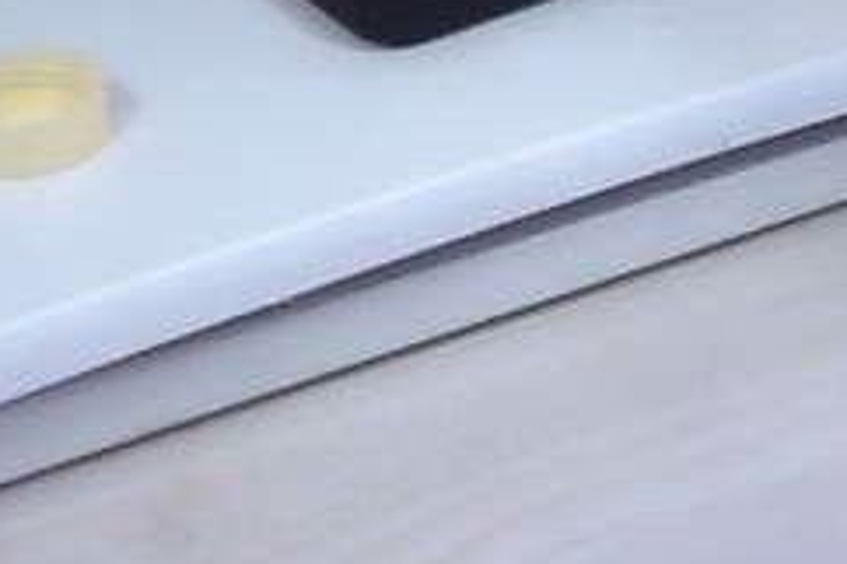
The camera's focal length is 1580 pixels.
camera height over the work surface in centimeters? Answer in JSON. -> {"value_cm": 19.1}
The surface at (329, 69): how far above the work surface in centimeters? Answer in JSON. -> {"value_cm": 0.0}
